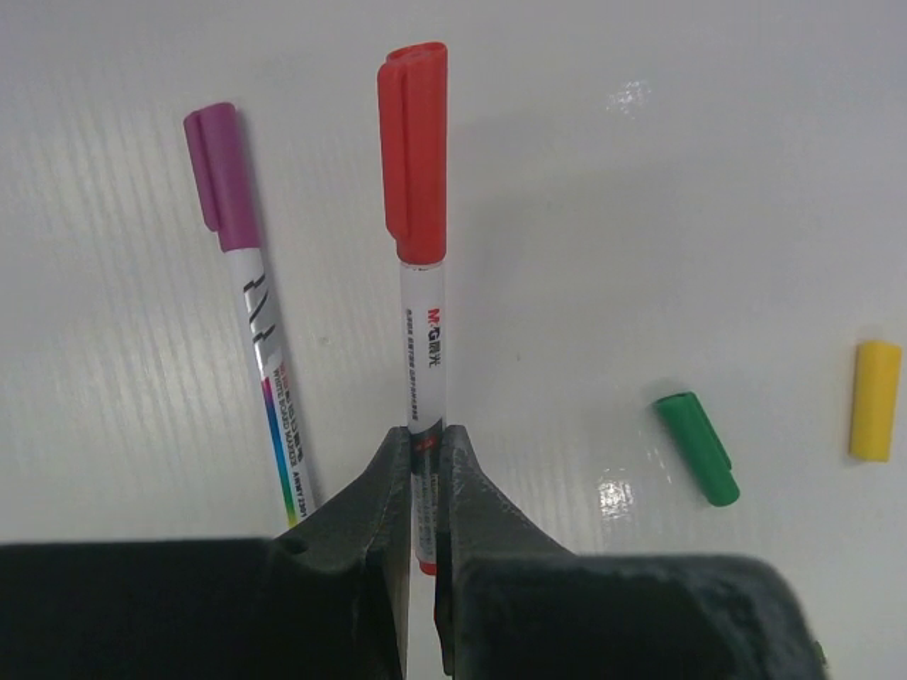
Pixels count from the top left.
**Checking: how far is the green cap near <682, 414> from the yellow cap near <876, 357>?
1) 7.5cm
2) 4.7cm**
1

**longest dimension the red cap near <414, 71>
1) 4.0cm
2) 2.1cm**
1

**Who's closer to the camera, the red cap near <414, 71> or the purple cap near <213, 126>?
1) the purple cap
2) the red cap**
2

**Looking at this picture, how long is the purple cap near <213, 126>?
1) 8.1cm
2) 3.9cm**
2

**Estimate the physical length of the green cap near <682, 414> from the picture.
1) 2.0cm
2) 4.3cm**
2

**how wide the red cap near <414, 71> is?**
1.2cm

